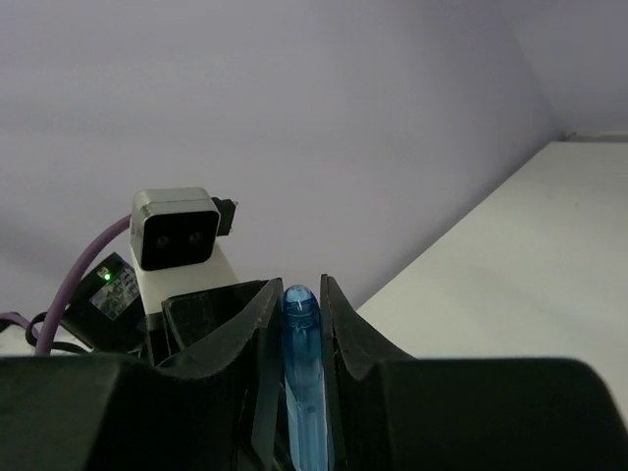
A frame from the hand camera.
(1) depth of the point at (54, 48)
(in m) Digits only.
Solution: 0.537
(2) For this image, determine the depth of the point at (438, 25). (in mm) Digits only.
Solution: 645
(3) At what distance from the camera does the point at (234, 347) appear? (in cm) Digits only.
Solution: 8.2
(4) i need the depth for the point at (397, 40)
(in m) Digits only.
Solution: 0.640
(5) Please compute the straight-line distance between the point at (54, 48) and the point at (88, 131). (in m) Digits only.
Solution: 0.116
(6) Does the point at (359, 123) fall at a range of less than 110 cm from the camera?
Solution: Yes
